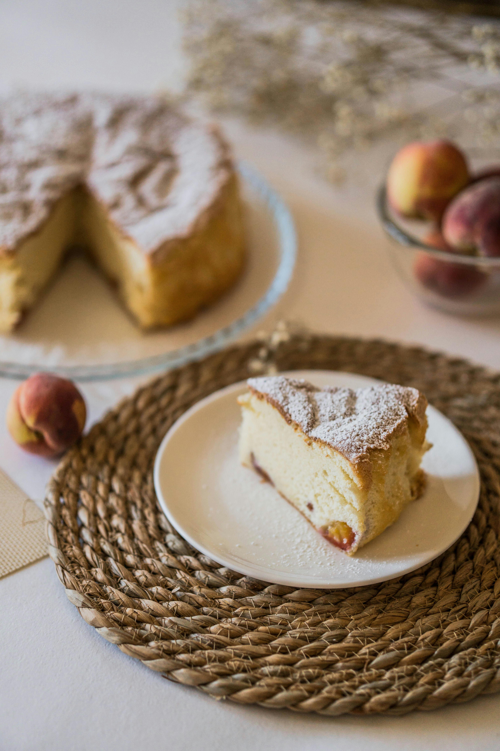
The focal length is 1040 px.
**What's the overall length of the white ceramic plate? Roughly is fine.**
7 in

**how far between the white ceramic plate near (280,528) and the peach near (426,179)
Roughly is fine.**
12 in

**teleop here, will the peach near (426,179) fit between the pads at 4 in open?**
yep

